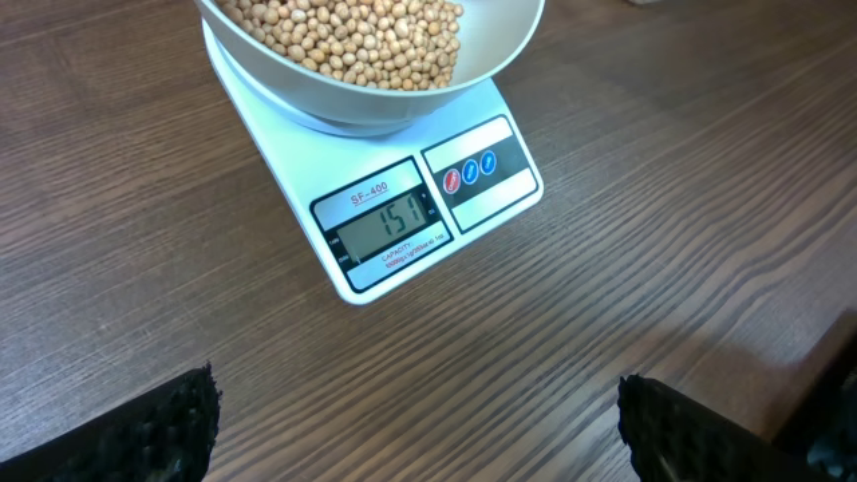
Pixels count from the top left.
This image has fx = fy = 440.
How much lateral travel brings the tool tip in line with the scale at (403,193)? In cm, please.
left: 1.4 cm
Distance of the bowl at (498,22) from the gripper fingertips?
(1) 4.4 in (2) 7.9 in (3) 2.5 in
(2) 7.9 in
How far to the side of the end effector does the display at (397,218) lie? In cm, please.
left: 1.8 cm
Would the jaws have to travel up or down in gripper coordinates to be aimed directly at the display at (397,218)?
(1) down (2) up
(1) down
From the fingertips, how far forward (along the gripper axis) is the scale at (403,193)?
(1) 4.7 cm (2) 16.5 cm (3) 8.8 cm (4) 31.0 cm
(2) 16.5 cm
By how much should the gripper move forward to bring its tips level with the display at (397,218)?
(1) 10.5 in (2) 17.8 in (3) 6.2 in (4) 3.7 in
(3) 6.2 in
